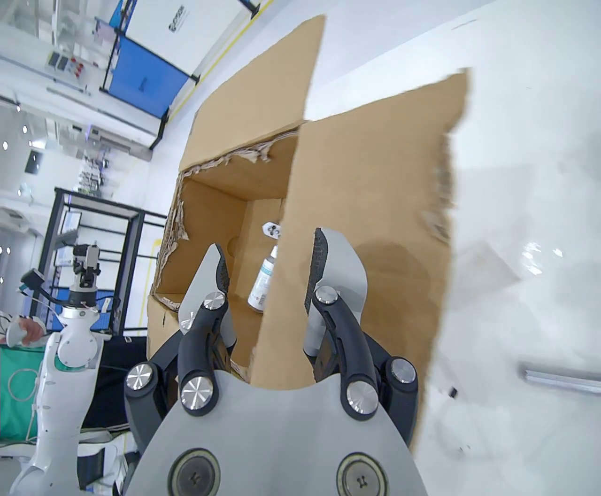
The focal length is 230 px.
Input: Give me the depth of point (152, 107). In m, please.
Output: 3.516
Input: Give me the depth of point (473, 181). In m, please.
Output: 0.231
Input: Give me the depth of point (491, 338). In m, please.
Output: 0.200
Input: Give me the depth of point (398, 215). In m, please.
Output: 0.124
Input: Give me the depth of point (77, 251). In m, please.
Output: 0.506
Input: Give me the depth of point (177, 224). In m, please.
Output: 0.406
